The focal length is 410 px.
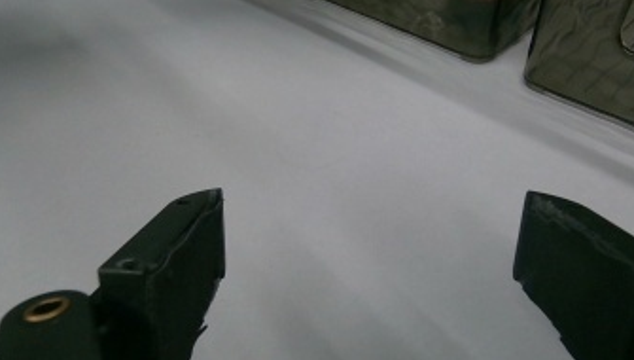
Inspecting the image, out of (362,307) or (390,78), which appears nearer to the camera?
(362,307)

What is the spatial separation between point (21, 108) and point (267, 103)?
15.3 centimetres

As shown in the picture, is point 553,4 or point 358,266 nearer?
point 358,266

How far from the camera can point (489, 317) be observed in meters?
0.124

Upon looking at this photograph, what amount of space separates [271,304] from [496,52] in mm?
169

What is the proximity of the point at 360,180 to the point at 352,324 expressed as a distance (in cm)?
6.1

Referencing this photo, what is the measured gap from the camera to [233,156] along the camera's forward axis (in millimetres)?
191

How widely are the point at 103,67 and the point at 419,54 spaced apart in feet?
0.650

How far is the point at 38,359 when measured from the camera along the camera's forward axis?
0.048 m

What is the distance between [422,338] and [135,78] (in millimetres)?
219

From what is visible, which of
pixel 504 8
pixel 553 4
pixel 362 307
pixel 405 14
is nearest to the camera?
pixel 362 307

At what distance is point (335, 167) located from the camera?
17.7 centimetres

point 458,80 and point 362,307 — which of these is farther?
point 458,80

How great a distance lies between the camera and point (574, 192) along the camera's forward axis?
150 millimetres

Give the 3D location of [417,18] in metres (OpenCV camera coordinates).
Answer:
(0.055, -0.089, 0.225)

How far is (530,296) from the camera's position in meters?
0.093

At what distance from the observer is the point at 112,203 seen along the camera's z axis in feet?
0.596

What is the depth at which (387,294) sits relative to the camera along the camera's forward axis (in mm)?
134

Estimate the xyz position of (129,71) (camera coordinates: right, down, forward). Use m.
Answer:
(-0.116, -0.068, 0.259)

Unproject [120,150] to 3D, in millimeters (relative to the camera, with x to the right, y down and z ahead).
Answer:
(-97, -15, 206)

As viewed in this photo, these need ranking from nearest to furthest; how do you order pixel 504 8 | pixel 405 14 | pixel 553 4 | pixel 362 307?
pixel 362 307 < pixel 553 4 < pixel 504 8 < pixel 405 14

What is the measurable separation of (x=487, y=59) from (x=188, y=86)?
0.164 m

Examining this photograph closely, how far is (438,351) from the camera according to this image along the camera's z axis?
0.393 ft
